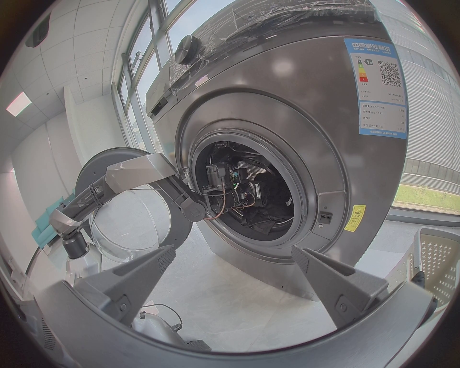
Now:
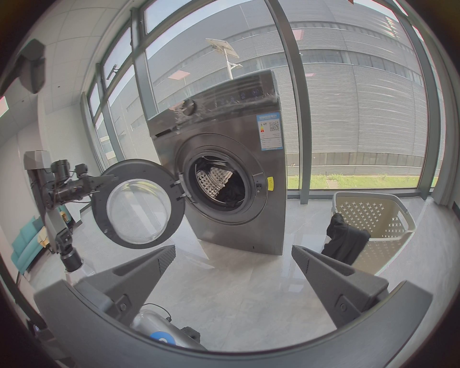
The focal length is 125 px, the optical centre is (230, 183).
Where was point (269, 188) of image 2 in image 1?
[349, 227]
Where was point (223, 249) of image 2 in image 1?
[241, 274]
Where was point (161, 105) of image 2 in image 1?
hidden
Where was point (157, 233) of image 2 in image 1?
[153, 248]
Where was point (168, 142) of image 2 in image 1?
[165, 122]
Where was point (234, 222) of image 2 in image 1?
[261, 254]
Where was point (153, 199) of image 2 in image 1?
[145, 205]
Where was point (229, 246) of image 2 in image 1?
[250, 273]
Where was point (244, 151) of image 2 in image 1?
[311, 131]
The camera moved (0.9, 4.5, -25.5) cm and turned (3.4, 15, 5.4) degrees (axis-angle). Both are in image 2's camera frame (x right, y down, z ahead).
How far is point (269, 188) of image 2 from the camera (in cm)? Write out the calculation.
In image 1: (349, 227)
Lens distortion: too large to triangulate
Estimated depth ~ 44.0 cm
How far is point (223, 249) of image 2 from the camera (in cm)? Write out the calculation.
In image 1: (241, 274)
Lens distortion: too large to triangulate
Estimated depth ~ 75.9 cm
